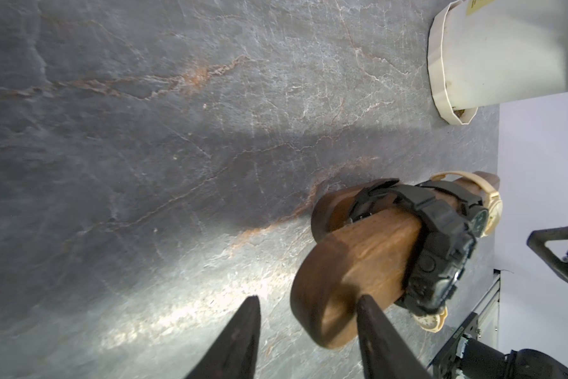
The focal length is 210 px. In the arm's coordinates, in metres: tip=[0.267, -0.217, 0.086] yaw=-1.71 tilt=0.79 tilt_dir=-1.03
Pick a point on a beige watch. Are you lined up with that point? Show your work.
Beige watch: pixel (493, 203)
Going straight down, the gripper lands at: (304, 308)
Error right in the image ≈ 0.173 m
Error up in the image ≈ 0.037 m
Image right, in the arm's axes = (cos(yaw), sin(yaw)) = (cos(-1.71), sin(-1.71)) = (-0.139, -0.990)
Image up, in the arm's axes = (-sin(yaw), cos(yaw)) = (0.990, -0.139)
Move = error right × image right + error up × image up = 0.173 × (-0.139, -0.990) + 0.037 × (0.990, -0.139) = (0.013, -0.176) m
New position = tip + move = (0.267, -0.217) + (0.013, -0.176) = (0.280, -0.393) m
Length of the move = √(0.013² + (-0.176)²) = 0.176 m
Lined up (within 0.02 m)? 0.176 ≥ 0.02, so no
